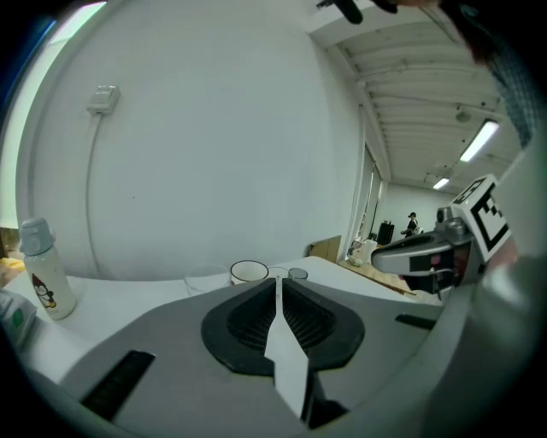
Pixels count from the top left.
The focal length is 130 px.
**Ranking the surface at column 159, row 193 and the white cup at column 249, row 273 by distance from the camera, which comes out farther? Return JSON.**
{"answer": "surface at column 159, row 193"}

**For this image, determine the depth of the surface at column 207, row 156. Give it in centimeters. Return JSON.**
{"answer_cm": 37.6}

**Distance of the surface at column 213, row 165 from the lens, in centimeters? Return JSON.**
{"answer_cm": 39.5}

**Relative to the camera, is the surface at column 320, row 173 nearer than the surface at column 347, row 162? Return JSON.**
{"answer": true}

